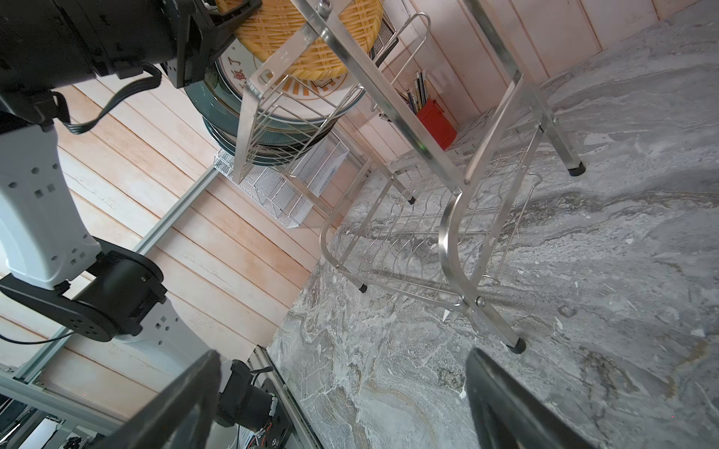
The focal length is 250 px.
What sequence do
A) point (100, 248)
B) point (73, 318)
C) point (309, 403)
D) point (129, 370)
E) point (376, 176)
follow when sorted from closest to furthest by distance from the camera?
point (73, 318) → point (100, 248) → point (309, 403) → point (129, 370) → point (376, 176)

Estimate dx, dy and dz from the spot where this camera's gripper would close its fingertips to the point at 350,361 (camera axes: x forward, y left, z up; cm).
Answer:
(34.0, -1.6, -17.8)

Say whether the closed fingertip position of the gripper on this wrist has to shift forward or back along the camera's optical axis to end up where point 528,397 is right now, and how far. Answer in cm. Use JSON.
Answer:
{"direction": "back", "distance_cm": 2.6}

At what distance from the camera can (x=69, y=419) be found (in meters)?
0.55

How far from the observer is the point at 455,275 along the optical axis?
219mm

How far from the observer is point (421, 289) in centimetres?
40.9

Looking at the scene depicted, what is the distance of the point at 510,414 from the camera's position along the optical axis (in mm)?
70

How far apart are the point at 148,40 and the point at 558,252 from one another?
431mm

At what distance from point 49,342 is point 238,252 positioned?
45.3cm

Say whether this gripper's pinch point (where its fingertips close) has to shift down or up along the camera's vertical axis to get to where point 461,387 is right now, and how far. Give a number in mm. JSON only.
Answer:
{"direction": "down", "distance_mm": 122}

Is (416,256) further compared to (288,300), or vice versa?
(288,300)

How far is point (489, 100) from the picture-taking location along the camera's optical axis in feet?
1.98

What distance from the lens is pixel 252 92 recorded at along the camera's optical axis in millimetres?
167

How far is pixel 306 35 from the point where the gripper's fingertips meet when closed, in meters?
0.20

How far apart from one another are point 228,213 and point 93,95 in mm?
447

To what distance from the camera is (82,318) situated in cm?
28.1

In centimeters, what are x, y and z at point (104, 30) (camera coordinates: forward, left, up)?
(16.8, 15.9, 11.9)

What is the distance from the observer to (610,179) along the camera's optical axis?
28.9 cm

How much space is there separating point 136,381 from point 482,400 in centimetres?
89.7

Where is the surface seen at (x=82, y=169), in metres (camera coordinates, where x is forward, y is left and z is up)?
(0.657, 0.678, 0.125)

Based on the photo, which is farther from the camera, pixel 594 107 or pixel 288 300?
pixel 288 300

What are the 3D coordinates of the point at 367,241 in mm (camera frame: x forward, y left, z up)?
(668, -66, -53)

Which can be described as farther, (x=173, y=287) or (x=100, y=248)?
(x=173, y=287)

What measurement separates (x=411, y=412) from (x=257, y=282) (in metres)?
0.65

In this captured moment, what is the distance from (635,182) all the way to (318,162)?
2.390 ft

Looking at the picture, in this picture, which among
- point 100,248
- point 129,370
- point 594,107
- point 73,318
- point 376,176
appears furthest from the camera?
point 376,176

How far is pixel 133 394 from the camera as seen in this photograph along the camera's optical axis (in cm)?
66.0
